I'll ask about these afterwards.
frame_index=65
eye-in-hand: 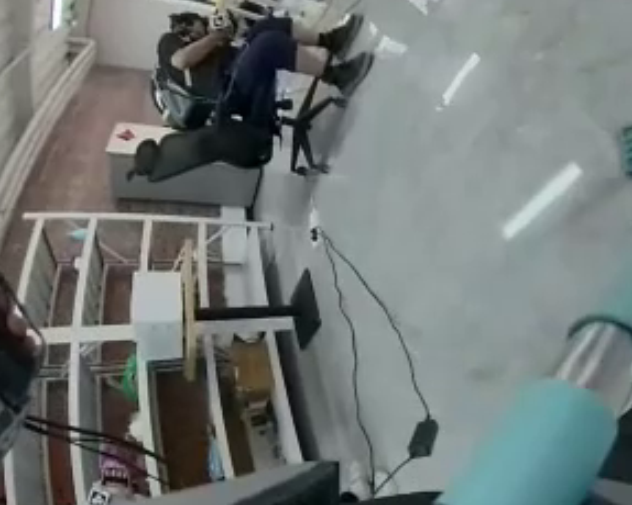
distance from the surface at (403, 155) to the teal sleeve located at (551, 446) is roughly 1.20 m
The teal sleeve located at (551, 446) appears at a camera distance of 0.05 m.
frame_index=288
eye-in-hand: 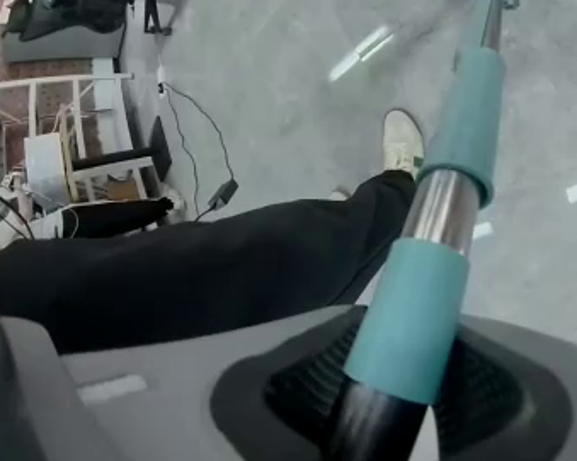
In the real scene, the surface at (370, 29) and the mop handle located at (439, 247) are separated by 0.69 m, point to point.
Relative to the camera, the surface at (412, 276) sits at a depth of 0.08 m.
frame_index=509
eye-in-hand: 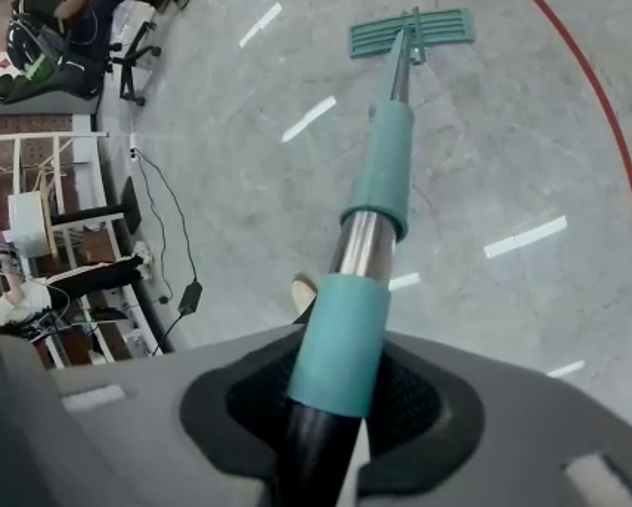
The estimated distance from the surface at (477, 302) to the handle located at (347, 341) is 0.59 m.
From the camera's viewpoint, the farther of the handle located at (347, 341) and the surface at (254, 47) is the surface at (254, 47).
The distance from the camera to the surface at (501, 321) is 0.47 m.
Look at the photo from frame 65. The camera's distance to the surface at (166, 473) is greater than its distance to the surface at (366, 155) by 0.48 m.
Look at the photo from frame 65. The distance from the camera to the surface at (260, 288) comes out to 2.67 m.
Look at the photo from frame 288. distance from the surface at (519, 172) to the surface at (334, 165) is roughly 0.52 m
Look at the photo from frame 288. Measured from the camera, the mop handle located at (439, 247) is 0.08 m away.
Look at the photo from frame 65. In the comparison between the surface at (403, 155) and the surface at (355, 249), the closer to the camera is the surface at (403, 155).
